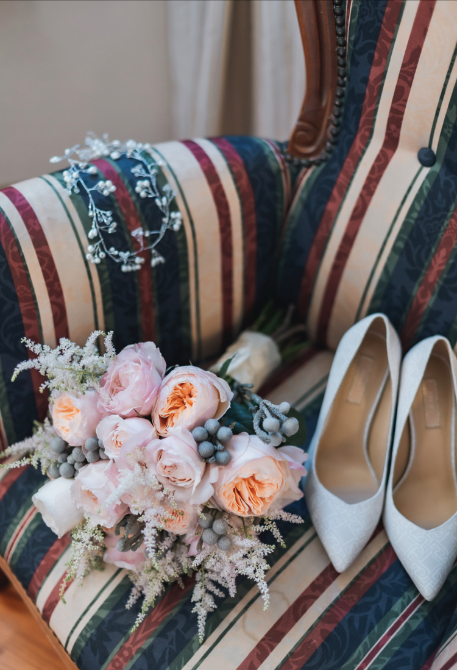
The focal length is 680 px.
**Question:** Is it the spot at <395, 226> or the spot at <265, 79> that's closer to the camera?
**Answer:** the spot at <395, 226>

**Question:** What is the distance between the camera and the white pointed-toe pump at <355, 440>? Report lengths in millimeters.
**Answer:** 605 mm

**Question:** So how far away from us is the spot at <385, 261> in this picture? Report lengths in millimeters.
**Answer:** 578 mm

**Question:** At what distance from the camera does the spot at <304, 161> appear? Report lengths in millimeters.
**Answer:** 595 mm

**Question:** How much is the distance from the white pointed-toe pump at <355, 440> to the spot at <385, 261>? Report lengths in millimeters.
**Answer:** 160 mm

